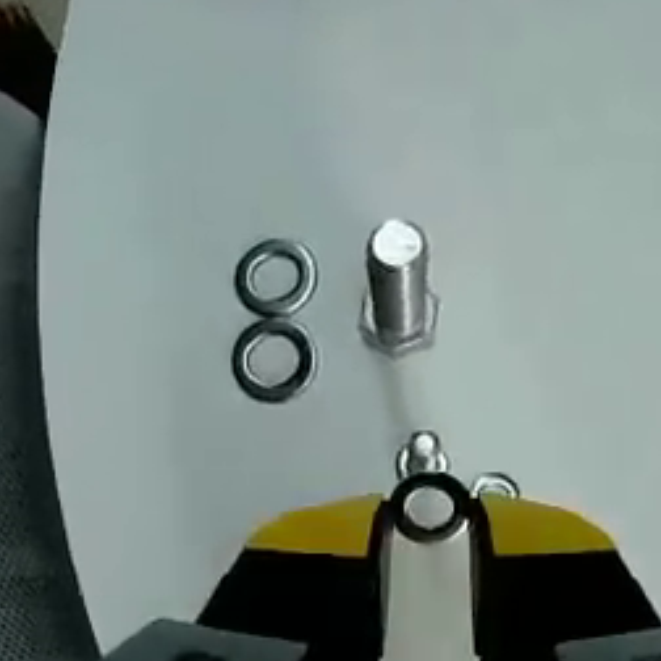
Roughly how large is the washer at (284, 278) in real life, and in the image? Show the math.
True size ≈ 3.7 cm
Endpoints: (234, 278), (316, 278)
Size in the image = 316 - 234 = 82 px
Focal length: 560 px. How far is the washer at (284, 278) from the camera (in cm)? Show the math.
Distance = focal length · true size / size in the image = 560 · 3.7 / 82 = 25.3 cm
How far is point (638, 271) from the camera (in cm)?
24.0
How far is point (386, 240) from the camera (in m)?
0.17
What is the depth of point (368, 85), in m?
0.29
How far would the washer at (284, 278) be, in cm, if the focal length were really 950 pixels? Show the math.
Distance = focal length · true size / size in the image = 950 · 3.7 / 82 = 42.9 cm
